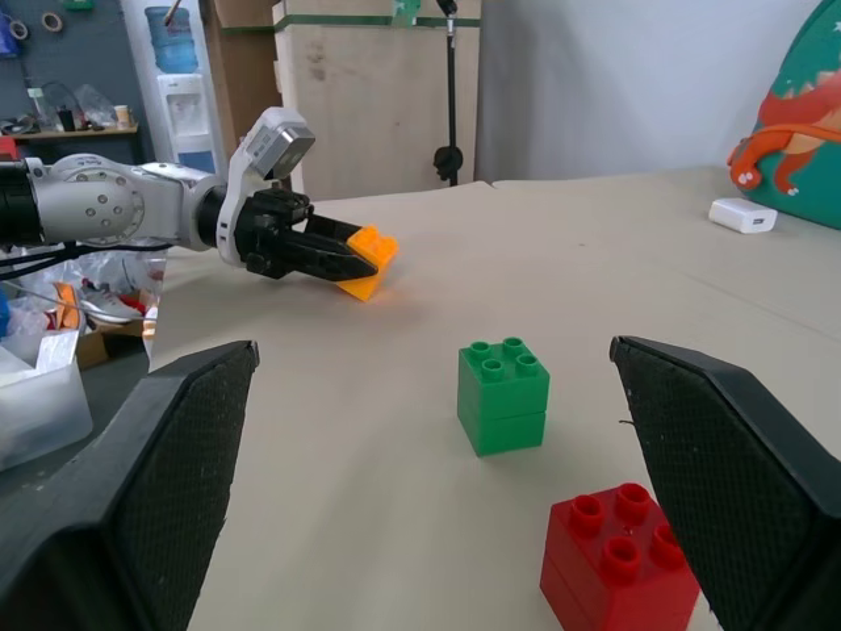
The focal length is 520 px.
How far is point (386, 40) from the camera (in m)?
1.06
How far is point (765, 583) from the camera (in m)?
0.06
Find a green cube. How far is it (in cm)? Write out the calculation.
Position in the image: (503, 381)
Opposite edges: (503, 343), (503, 451)
Span in pixels = 451 - 343 = 108 px
Actual span ~ 4.9 cm
Depth = focal length * actual span / span in pixels = 520 * 4.9 / 108 = 23.6 cm
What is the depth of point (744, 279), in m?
0.41
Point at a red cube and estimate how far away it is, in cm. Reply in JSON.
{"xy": [618, 575], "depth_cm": 13.3}
